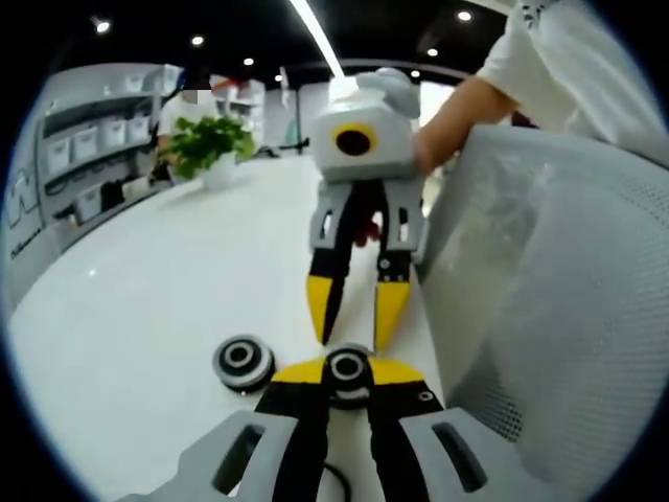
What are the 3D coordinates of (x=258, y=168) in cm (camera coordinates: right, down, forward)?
(-46.2, -48.5, 110.0)

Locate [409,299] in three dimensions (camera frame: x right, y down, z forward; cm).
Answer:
(6.3, 4.0, 20.1)

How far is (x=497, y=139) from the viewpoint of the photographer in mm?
171

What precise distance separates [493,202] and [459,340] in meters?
0.13

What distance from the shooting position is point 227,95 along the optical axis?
91.48 inches

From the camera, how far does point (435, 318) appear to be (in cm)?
19.4

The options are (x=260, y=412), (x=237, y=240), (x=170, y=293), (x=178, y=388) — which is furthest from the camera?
(x=237, y=240)

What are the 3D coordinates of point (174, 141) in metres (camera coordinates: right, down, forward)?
(-0.591, -0.404, 0.535)

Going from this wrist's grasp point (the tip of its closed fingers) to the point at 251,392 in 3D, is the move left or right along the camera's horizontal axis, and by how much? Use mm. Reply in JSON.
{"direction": "left", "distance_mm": 63}

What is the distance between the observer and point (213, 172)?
25.33 inches

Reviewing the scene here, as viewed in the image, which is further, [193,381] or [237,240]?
[237,240]

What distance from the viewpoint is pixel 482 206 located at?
18.7 centimetres

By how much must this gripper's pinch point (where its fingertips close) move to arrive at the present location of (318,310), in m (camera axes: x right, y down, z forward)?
(-0.021, -0.021, 0.039)

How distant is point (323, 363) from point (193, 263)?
0.25m

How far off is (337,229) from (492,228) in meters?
0.14

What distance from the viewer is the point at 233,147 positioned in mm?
636

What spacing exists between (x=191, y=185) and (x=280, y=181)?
1.908 feet

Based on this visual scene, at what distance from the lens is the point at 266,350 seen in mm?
131

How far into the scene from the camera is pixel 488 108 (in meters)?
0.19

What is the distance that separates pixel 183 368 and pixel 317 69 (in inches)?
217.55

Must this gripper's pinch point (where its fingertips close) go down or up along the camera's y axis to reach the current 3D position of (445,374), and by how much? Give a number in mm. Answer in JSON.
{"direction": "down", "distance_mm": 32}

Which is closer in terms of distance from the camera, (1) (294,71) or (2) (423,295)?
(2) (423,295)

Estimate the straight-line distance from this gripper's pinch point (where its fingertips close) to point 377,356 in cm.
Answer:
4.2

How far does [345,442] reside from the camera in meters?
0.09

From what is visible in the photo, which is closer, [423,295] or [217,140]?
[423,295]

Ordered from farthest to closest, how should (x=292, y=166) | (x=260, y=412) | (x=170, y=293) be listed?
1. (x=292, y=166)
2. (x=170, y=293)
3. (x=260, y=412)

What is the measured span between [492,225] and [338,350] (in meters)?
0.17
